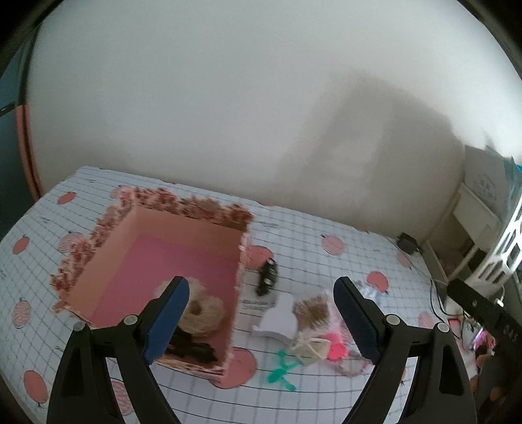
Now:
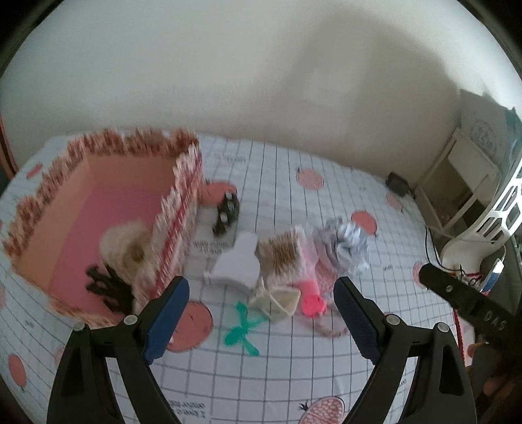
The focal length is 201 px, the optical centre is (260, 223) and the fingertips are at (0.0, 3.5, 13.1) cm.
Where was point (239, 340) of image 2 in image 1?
[278, 379]
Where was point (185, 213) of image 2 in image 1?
[243, 280]
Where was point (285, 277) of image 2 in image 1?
[317, 330]
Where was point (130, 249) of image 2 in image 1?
[190, 304]
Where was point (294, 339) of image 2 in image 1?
[321, 378]
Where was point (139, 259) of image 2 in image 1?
[196, 313]
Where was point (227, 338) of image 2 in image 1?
[269, 378]
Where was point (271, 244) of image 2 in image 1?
[306, 304]
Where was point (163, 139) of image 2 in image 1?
[219, 209]
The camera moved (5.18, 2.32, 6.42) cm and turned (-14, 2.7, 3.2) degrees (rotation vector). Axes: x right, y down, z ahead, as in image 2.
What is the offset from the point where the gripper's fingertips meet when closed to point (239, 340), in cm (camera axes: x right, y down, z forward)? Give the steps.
Match in image 1: (278, 379)
Lens distortion: too large to triangulate
Depth by eye ~ 21.5 cm
Right of the camera ~ -2.6 cm
Down from the camera ~ 14.4 cm
Offset = (right, down, depth) - fingertips = (-2.6, 14.4, 21.5) - (0.0, 3.5, 13.1) = (-2.6, 10.9, 8.4) cm
Would the fingertips close on that exact spot? no
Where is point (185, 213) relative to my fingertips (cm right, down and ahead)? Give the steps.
Match in image 1: (243, 280)
Lens distortion: too large to triangulate
Depth by eye ~ 22.9 cm
Right of the camera ~ -8.9 cm
Down from the camera ~ -1.2 cm
Offset = (right, down, depth) - fingertips = (-8.9, -1.2, 22.9) - (0.0, 3.5, 13.1) = (-8.9, -4.7, 9.8) cm
Would the fingertips close on that exact spot? no
